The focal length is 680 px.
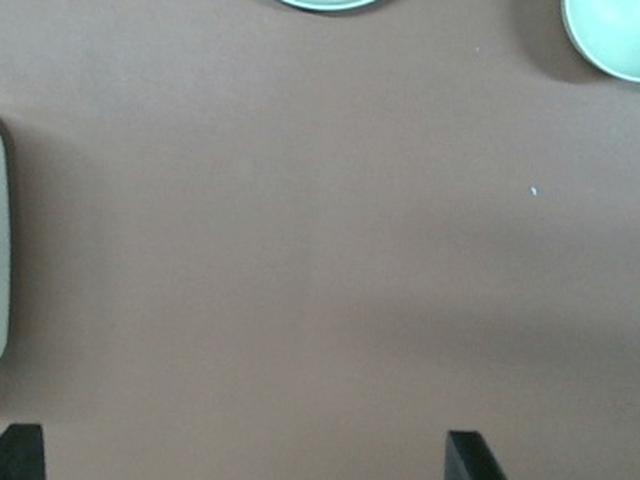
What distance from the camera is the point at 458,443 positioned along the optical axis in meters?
0.146

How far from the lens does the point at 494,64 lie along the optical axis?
1.931ft

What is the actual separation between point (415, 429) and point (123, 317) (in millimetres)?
291

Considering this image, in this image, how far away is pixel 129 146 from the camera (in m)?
0.601

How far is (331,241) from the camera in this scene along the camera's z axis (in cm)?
61.6

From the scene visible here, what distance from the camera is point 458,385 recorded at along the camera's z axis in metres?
0.640

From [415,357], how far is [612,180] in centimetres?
23.5

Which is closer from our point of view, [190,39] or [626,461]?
[190,39]

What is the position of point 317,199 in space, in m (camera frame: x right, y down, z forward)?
(-0.003, -0.037, 0.609)

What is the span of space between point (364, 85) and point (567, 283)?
0.833 feet

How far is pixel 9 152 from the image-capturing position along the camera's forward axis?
0.602 meters

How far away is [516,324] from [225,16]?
0.377 m

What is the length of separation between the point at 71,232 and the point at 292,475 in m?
0.309

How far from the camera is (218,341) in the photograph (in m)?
0.633

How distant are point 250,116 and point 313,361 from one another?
231 mm

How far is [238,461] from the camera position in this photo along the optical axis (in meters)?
0.655

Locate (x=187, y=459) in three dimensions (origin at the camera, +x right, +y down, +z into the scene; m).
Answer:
(-0.127, 0.210, 0.654)

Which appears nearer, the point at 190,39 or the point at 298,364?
the point at 190,39

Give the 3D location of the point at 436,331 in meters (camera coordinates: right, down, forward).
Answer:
(0.106, 0.083, 0.631)

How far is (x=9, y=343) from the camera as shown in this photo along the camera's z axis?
0.635 metres
